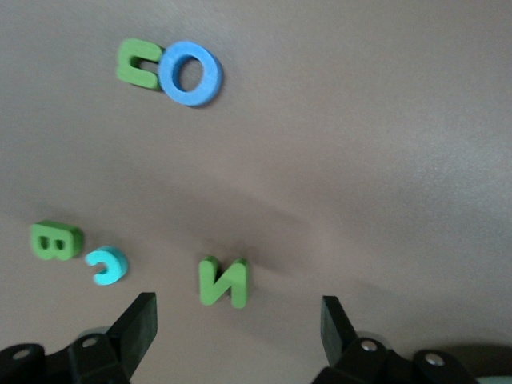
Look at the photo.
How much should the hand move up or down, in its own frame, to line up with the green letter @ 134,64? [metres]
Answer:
Up: 0.13 metres.
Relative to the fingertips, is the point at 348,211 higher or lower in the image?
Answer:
Higher.
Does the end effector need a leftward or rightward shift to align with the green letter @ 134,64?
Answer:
Left.
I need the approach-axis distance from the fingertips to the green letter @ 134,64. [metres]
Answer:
Approximately 0.02 metres.
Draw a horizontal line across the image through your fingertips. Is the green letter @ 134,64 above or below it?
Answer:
Above.
